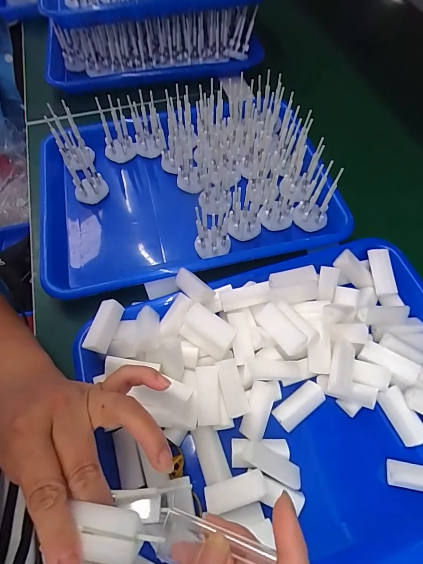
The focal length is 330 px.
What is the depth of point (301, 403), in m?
0.286
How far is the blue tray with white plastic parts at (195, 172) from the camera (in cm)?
39.7
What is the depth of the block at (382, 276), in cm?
33.4
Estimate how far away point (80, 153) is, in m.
0.389
